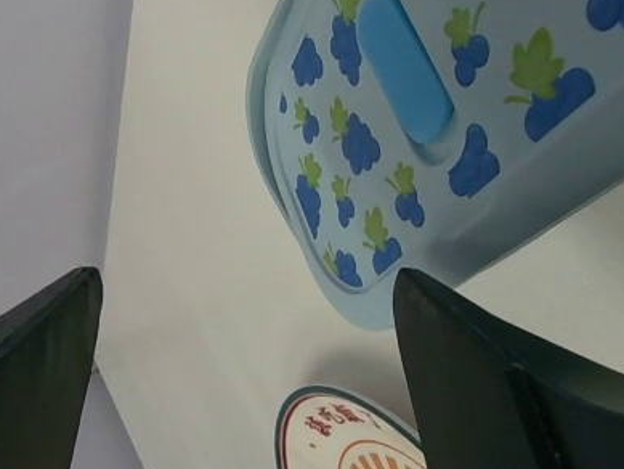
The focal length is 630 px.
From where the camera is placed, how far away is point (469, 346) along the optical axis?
10.4 centimetres

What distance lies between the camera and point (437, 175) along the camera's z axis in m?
0.15

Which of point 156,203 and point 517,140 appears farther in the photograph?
point 156,203

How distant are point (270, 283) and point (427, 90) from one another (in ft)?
0.74

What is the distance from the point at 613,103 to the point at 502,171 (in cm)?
2.9

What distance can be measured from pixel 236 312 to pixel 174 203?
9.3 cm

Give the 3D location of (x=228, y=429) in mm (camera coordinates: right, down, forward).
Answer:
(-67, 154, 502)

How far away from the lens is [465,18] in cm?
13.5

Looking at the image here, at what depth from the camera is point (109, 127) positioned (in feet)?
1.65

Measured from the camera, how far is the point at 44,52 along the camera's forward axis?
39.7 cm

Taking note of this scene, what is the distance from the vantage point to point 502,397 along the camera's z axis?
91 millimetres

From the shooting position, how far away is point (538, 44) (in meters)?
0.12

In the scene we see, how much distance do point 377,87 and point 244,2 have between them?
0.15m

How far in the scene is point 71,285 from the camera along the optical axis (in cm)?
12.7

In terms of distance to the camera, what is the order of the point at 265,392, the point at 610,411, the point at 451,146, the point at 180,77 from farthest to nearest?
1. the point at 265,392
2. the point at 180,77
3. the point at 451,146
4. the point at 610,411

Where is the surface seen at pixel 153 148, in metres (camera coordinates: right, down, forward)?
(-0.115, -0.062, 0.444)

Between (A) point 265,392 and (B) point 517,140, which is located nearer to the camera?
(B) point 517,140

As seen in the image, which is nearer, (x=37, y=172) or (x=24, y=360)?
(x=24, y=360)

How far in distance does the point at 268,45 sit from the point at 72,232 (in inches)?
18.68

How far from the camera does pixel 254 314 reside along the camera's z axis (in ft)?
1.29

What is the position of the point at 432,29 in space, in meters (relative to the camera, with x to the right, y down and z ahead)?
(0.027, -0.046, 0.143)

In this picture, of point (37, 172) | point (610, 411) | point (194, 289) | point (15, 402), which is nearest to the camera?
point (610, 411)

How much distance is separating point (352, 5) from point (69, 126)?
14.58 inches
